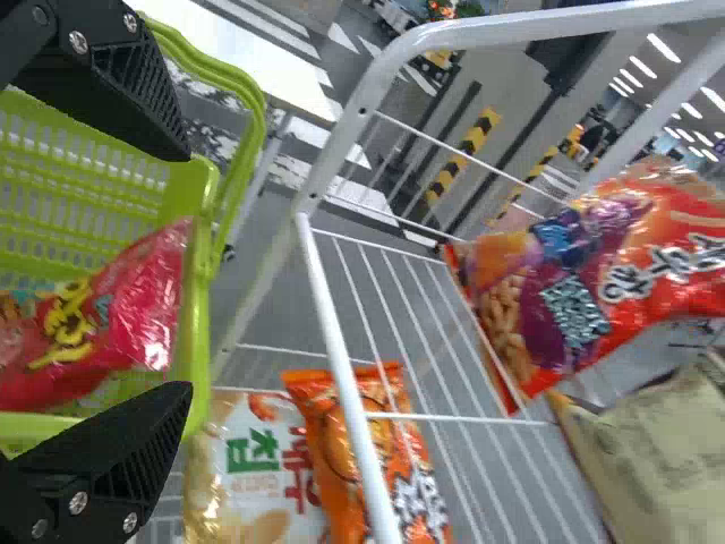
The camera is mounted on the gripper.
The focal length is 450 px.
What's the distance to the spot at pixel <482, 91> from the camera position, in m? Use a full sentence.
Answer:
The spot at pixel <482, 91> has a depth from the camera of 2.910 meters.
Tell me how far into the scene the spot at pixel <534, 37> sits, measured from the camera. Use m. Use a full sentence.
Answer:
The camera sees the spot at pixel <534, 37> at a depth of 0.308 meters.
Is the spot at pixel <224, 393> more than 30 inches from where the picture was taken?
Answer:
no
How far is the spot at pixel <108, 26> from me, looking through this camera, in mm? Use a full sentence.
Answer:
The spot at pixel <108, 26> is at a depth of 124 millimeters.
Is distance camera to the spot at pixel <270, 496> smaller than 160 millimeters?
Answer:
no
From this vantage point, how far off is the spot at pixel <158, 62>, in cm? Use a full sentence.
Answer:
The spot at pixel <158, 62> sits 14.4 centimeters from the camera.
